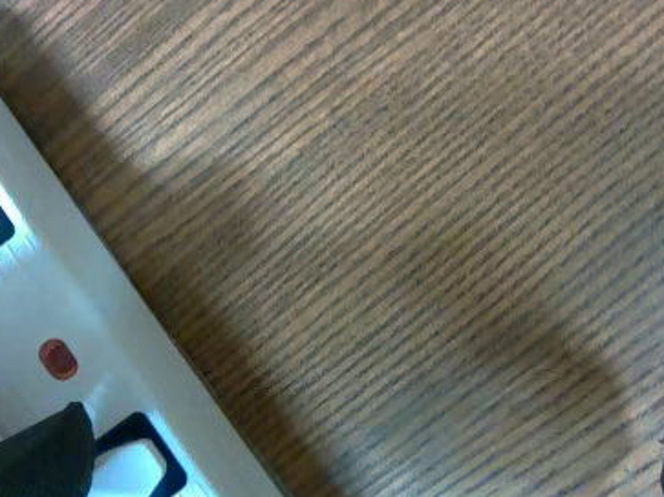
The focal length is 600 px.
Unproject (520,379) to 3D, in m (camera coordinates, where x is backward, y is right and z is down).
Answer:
(-0.108, 0.035, 0.024)

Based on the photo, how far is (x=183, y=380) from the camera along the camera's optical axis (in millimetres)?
116

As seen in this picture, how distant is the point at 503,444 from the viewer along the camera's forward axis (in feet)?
0.358

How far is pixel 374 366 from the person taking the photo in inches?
4.50

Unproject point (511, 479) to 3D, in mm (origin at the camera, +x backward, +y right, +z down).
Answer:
(-109, 33, 43)

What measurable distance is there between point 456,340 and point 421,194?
28 mm

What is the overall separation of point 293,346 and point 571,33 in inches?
3.09

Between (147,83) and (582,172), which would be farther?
(147,83)

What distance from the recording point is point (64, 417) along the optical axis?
0.093 metres

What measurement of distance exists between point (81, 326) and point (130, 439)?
2.1 centimetres

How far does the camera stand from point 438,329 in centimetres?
11.1

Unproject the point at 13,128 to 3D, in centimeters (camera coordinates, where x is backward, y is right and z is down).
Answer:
(-12.5, -6.4, -2.4)

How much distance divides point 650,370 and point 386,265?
0.167ft

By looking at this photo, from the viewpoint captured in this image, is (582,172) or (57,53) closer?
(582,172)

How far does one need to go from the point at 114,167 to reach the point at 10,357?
41 mm

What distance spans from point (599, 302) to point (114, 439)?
0.088 metres

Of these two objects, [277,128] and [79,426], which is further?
[277,128]

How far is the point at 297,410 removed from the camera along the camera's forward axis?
0.119m

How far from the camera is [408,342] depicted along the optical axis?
0.113 m

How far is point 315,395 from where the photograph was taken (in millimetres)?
117

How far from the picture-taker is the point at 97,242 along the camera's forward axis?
0.122 meters
